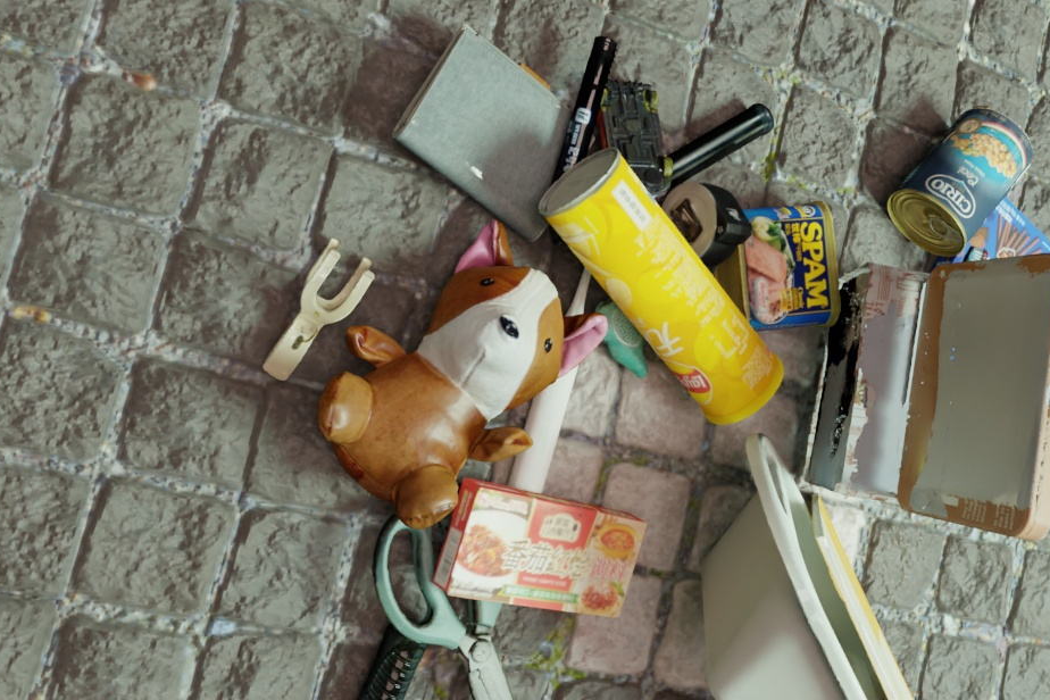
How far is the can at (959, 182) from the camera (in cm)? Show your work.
Edges: (1012, 121), (910, 241)
Actual size parallel to the image plane ≈ 13.4 cm
Size in pixels = √((1012 − 910)² + (241 − 121)²) = 157 px
Focal length ≈ 1040 px
Distance = focal length × actual size / size in pixels = 1040 × 13.4 / 157 = 88.8 cm
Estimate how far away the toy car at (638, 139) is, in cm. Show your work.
Edges: (631, 81), (655, 199)
Actual size parallel to the image plane ≈ 9.0 cm
Size in pixels = √((655 − 631)² + (199 − 81)²) = 120 px
Distance = focal length × actual size / size in pixels = 1040 × 9.0 / 120 = 78.0 cm
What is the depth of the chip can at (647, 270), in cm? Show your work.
Edges: (570, 170), (760, 409)
Actual size parallel to the image plane ≈ 21.9 cm
Size in pixels = √((760 − 570)² + (409 − 170)²) = 305 px
Distance = focal length × actual size / size in pixels = 1040 × 21.9 / 305 = 74.7 cm
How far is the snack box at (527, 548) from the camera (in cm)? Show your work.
Edges: (447, 532), (632, 574)
Actual size parallel to the image plane ≈ 13.5 cm
Size in pixels = √((632 − 447)² + (574 − 532)²) = 190 px
Distance = focal length × actual size / size in pixels = 1040 × 13.5 / 190 = 73.9 cm
